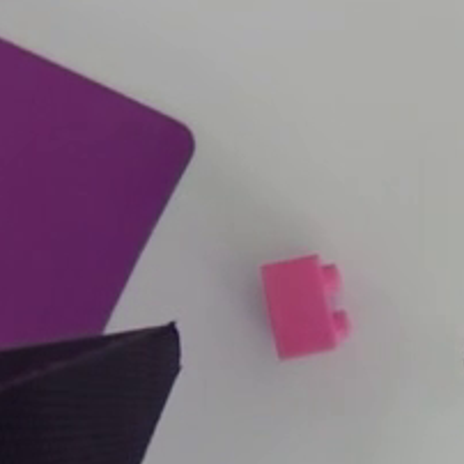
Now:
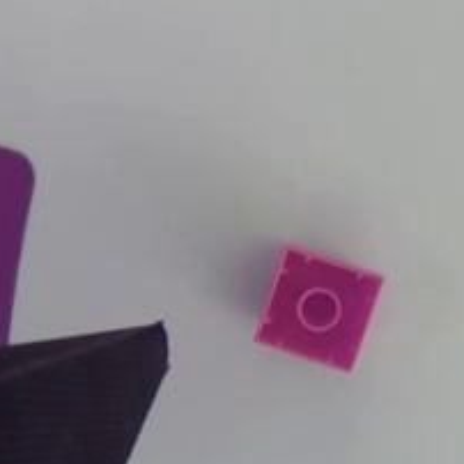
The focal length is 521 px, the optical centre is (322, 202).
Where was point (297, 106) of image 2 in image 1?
[452, 142]
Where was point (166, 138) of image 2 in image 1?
[331, 144]
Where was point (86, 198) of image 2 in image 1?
[242, 179]
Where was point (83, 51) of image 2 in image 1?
[265, 52]
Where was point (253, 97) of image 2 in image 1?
[416, 127]
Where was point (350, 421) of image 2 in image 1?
[442, 432]
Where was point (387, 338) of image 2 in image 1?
out of view
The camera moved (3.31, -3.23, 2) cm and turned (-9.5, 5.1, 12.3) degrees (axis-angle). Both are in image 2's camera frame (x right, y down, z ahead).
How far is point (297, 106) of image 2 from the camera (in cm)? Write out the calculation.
Match in image 1: (452, 142)
Lens distortion: small
Without the rotation = (452, 142) rotated by (9.5, -5.1, -12.3) degrees = (383, 32)
Parallax in x = 383 - 297 = 86 px
Pixels from centre = 383 - 322 = 61 px
Depth = (focal length × move right - pixels from centre × move ahead) / parallax = (521 × 3.31 - 61 × 2) / 86 = (1724.51 - 122) / 86 = 1602.51 / 86 = 18.6 cm
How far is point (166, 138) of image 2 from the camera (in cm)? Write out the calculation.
Match in image 1: (331, 144)
Lens distortion: too large to triangulate
Depth ≈ 18.1 cm
